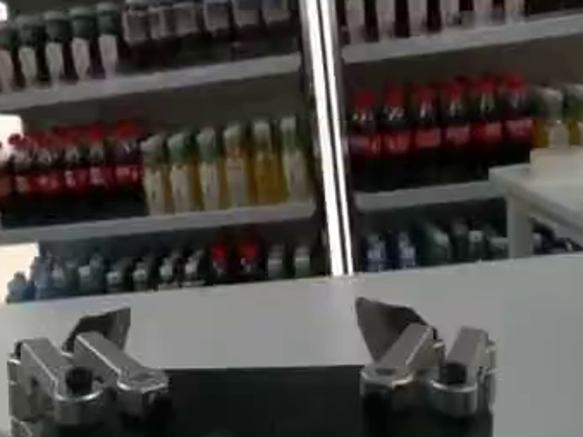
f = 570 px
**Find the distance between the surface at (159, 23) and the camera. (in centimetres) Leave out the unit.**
138.7

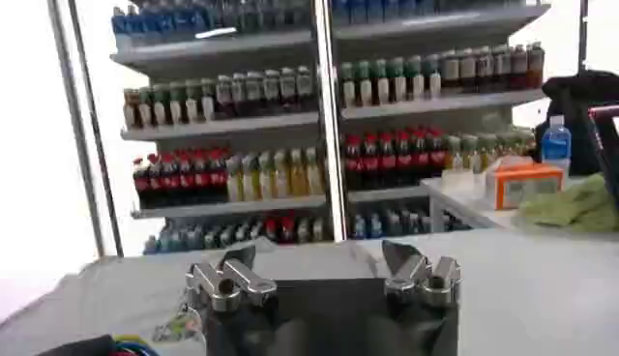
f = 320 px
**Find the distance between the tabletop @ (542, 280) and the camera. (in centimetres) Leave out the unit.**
44.7

